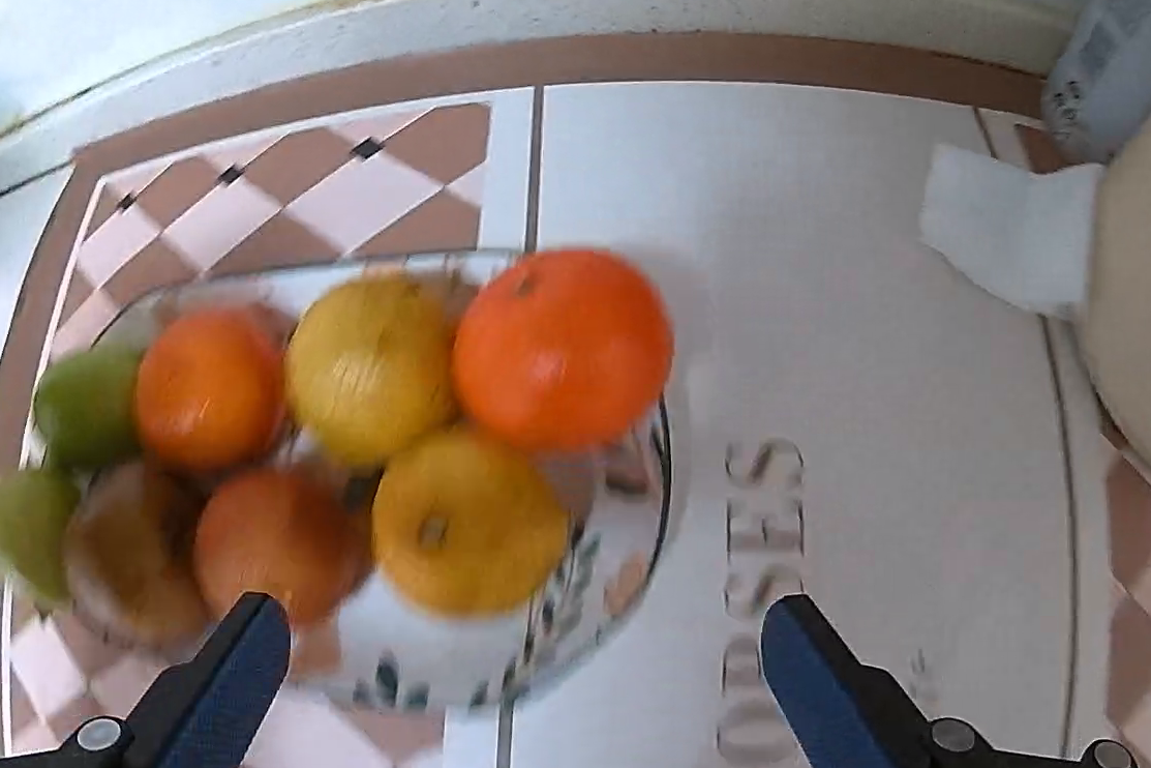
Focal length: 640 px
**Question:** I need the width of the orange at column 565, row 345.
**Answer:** 59 mm.

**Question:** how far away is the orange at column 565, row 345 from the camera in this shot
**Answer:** 159 mm.

